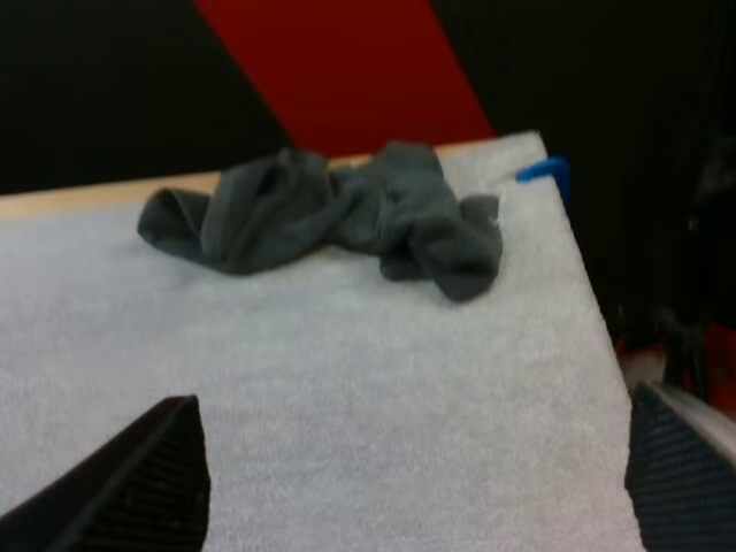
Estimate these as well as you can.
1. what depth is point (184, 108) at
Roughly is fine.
1.09 metres.
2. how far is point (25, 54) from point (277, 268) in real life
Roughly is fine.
0.64 metres.
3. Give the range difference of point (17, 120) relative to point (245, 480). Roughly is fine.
0.60 metres.
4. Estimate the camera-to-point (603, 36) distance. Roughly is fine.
0.99 metres.
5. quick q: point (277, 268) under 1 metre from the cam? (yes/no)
Yes.
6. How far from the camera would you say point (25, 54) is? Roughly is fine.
1.04 metres.
